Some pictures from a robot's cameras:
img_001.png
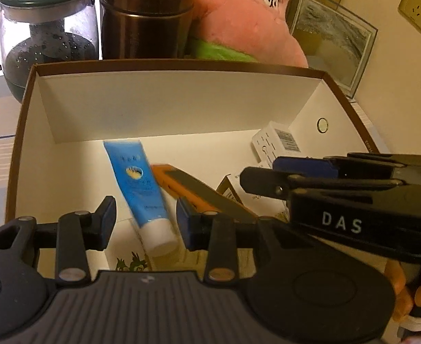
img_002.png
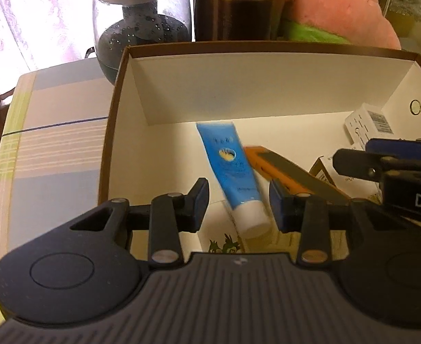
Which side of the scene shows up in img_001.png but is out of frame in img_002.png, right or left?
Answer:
right
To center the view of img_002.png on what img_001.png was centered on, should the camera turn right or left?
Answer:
right
